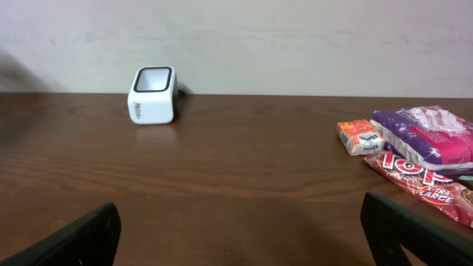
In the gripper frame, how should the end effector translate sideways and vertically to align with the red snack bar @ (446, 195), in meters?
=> right 0.261, then down 0.122
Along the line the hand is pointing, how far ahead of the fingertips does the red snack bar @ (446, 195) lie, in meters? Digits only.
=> 0.165
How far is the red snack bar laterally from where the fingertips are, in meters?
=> right 0.261
